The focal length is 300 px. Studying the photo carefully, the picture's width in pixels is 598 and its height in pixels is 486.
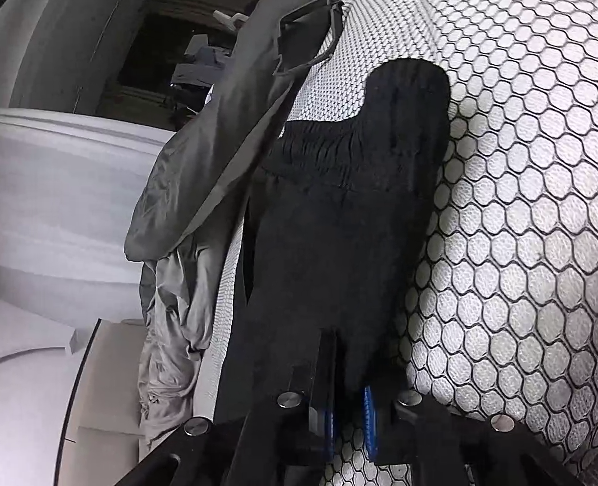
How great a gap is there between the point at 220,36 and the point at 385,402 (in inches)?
150.81

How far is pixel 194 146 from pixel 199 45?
3.251 meters

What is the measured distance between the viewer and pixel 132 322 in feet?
6.962

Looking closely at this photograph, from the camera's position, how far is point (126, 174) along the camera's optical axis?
5.137 feet

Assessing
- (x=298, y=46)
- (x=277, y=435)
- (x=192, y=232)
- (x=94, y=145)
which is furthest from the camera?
(x=94, y=145)

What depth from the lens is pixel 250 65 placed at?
41.8 centimetres

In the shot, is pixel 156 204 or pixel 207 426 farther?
pixel 156 204

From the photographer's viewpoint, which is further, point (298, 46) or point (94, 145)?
point (94, 145)

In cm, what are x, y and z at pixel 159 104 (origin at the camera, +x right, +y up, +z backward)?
(-167.7, 162.5, -302.1)

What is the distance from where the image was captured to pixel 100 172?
1.515 metres

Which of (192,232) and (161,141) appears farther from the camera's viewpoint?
(161,141)

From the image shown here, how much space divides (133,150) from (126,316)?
1302mm

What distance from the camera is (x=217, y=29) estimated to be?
279.7 centimetres

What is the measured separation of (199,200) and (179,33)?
3.472 metres

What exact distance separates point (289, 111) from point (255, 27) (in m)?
0.175

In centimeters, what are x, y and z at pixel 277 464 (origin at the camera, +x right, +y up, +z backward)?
(-0.6, -4.9, -5.4)

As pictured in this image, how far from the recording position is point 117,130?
1425 millimetres

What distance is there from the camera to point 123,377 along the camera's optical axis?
5.403 feet

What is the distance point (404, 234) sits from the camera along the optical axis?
9.9 centimetres

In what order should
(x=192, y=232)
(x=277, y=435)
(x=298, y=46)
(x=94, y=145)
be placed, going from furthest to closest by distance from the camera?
(x=94, y=145) > (x=192, y=232) > (x=298, y=46) > (x=277, y=435)

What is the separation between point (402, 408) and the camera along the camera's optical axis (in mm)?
72

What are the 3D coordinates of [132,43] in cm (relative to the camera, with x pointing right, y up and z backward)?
(-209.5, 240.2, -264.6)

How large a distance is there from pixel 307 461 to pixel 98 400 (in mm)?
2087
